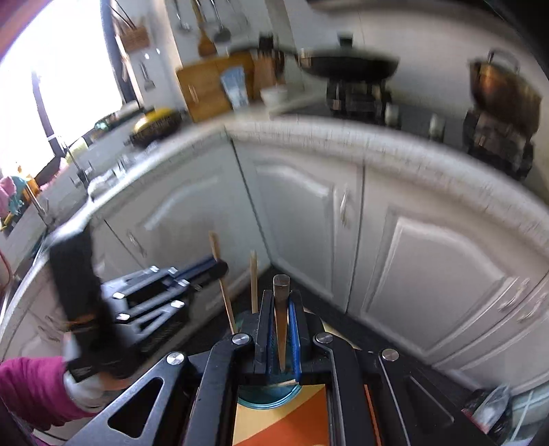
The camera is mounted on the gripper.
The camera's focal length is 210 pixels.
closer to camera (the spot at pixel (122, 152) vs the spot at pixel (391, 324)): spot at pixel (391, 324)
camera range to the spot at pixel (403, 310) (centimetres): 51.6
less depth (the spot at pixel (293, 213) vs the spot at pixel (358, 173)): spot at pixel (358, 173)
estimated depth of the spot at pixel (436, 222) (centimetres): 30.1
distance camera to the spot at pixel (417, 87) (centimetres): 49.4
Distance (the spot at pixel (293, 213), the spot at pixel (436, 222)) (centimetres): 41.9
